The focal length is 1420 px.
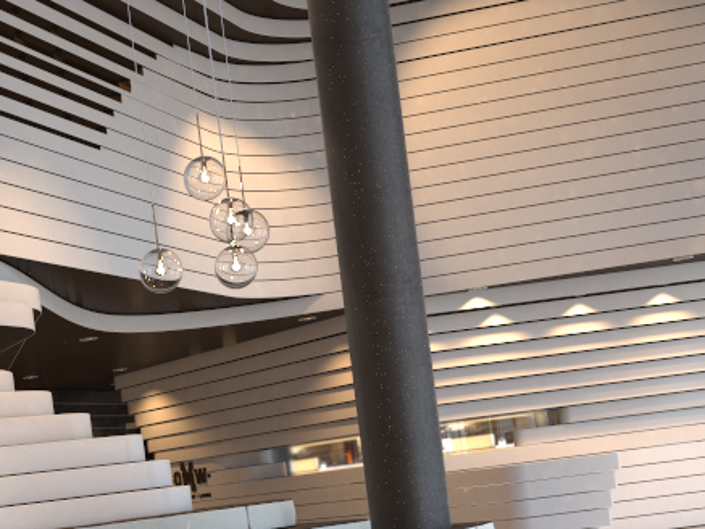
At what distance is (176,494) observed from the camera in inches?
342

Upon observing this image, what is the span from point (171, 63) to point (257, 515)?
6.29 metres

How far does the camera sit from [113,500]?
8370 mm

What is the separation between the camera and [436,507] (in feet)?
21.7

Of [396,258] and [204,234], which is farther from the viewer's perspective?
[204,234]

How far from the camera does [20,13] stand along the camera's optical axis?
36.6ft

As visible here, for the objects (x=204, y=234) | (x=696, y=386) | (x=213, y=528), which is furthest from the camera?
(x=696, y=386)

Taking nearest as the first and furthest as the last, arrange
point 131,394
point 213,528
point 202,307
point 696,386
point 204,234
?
point 213,528 < point 204,234 < point 202,307 < point 696,386 < point 131,394

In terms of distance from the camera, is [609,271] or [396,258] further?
[609,271]

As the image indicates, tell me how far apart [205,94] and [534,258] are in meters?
3.61

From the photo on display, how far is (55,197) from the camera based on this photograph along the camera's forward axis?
434 inches

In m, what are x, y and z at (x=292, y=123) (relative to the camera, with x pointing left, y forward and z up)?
(0.63, 15.01, 1.41)

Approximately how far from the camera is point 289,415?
16490 mm

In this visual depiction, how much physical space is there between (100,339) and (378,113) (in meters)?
8.23

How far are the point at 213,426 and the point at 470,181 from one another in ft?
15.8

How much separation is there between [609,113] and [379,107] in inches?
326

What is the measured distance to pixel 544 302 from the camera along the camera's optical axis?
15198 mm

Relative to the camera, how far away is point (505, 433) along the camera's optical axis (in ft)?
51.8

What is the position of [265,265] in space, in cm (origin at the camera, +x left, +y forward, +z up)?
(88, 1458, -1)

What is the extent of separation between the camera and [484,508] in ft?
48.0

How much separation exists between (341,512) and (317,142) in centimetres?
414

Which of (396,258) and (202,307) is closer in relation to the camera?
(396,258)

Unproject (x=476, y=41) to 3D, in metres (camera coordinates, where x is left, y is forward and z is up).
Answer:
(-1.18, 14.96, 2.14)
